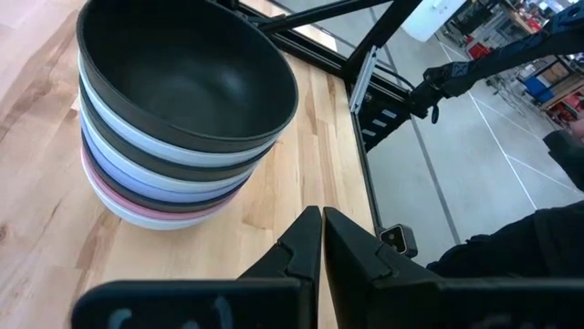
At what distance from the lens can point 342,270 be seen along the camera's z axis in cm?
7.6

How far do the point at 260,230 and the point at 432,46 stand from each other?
476.5cm

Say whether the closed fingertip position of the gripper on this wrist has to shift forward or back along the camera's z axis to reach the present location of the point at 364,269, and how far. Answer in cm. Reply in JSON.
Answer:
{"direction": "back", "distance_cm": 4.8}

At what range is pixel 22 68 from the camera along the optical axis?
13.19 inches

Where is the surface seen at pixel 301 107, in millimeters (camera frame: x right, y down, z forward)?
(14, -116, 570)

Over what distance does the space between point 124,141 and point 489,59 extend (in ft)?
2.356

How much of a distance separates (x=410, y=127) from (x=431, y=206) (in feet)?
2.689

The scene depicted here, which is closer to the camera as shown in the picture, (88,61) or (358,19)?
(88,61)

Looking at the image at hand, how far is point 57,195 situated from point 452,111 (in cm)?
375.6

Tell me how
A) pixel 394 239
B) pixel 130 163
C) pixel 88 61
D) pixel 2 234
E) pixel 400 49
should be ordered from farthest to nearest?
pixel 400 49 > pixel 394 239 > pixel 2 234 > pixel 130 163 > pixel 88 61

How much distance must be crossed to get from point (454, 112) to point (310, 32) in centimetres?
321.8

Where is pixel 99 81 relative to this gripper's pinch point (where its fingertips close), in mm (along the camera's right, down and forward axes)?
(-117, -66, 51)

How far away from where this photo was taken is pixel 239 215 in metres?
0.378

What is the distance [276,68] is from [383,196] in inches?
70.04

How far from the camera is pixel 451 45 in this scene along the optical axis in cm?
470.0

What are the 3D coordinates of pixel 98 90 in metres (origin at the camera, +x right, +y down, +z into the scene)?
(-0.112, -0.044, 0.166)

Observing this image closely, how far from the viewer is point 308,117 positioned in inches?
22.27

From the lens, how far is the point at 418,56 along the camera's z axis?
3.676 m

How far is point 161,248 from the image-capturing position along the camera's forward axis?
30.8 centimetres

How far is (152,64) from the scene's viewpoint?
0.804 feet

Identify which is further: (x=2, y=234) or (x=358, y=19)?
(x=358, y=19)

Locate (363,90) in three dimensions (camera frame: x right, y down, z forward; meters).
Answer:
(0.155, -0.172, 0.662)

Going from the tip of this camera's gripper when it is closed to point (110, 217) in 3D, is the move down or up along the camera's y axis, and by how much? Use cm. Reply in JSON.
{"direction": "down", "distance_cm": 3.2}

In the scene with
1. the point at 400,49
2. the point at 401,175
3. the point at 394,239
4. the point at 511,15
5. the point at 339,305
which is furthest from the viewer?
the point at 511,15

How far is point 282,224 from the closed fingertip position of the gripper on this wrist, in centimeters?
30.0

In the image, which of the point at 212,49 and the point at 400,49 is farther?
the point at 400,49

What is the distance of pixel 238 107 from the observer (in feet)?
0.897
